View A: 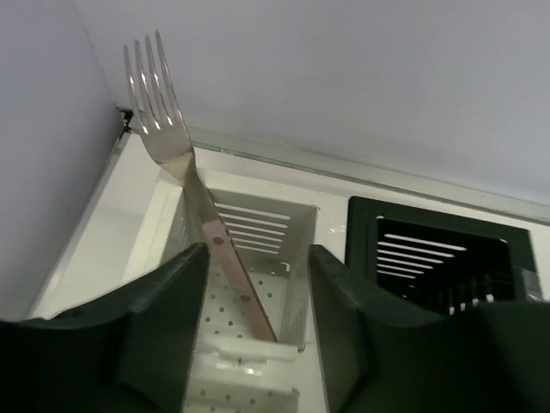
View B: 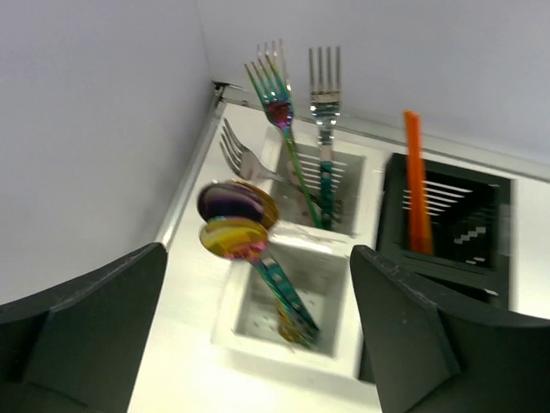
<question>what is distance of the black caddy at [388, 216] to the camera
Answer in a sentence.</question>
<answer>The black caddy at [388, 216] is at a depth of 10.8 inches.</answer>
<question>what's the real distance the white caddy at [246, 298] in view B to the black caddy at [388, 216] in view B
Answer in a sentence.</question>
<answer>The segment joining the white caddy at [246, 298] in view B and the black caddy at [388, 216] in view B has a length of 5.1 inches.</answer>
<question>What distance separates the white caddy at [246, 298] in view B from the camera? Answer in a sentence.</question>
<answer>The white caddy at [246, 298] in view B appears at a camera distance of 10.2 inches.</answer>
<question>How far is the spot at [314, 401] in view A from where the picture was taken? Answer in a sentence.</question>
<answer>From the lens, the spot at [314, 401] in view A is about 5.6 inches away.</answer>
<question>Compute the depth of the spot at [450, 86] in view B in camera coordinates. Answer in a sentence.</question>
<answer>From the lens, the spot at [450, 86] in view B is about 15.3 inches away.</answer>
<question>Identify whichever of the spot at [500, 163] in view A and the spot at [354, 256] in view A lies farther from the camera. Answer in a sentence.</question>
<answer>Between the spot at [354, 256] in view A and the spot at [500, 163] in view A, the one that lies farther from the camera is the spot at [500, 163] in view A.</answer>
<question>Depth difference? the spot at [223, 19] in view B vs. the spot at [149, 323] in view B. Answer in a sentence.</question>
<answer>The front-to-back separation from the spot at [149, 323] in view B back to the spot at [223, 19] in view B is 10.2 inches.</answer>
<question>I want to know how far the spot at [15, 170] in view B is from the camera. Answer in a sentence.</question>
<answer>The estimated depth of the spot at [15, 170] in view B from the camera is 8.6 inches.</answer>
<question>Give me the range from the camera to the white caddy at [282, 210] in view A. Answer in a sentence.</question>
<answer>Relative to the camera, the white caddy at [282, 210] in view A sits at a depth of 7.5 inches.</answer>
